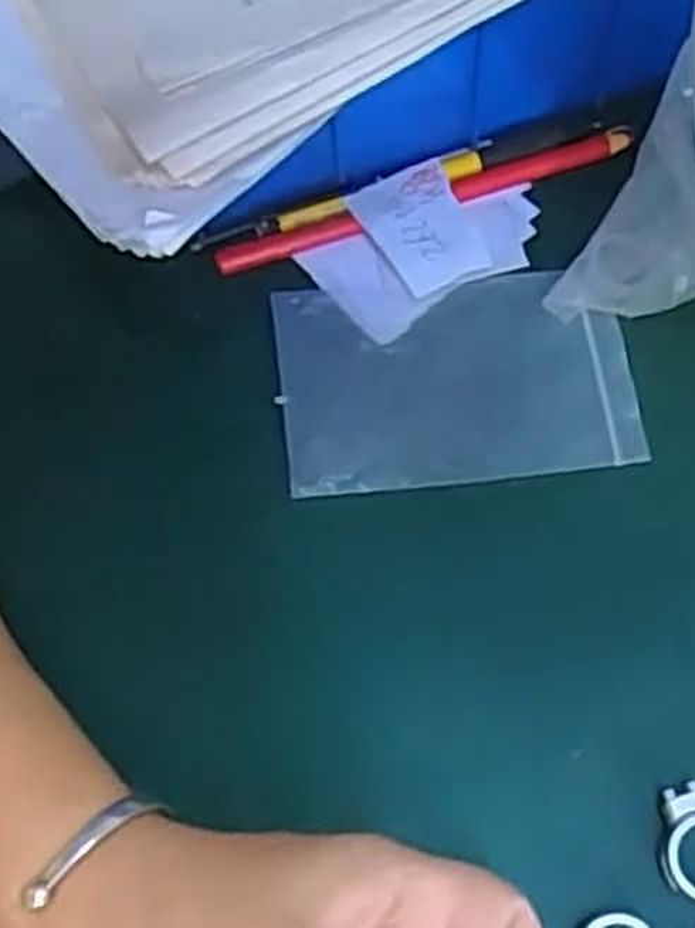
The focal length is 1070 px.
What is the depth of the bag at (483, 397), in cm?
38.2
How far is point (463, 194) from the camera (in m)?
0.40
